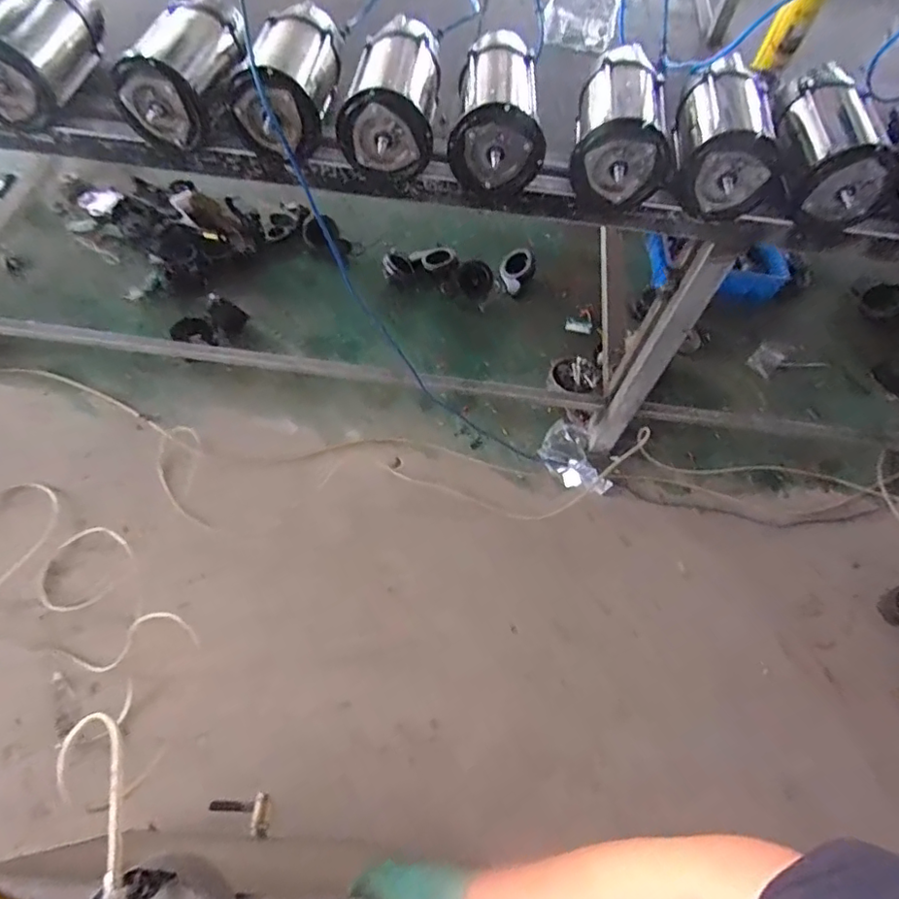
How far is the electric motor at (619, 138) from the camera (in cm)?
90.3
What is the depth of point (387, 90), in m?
0.841
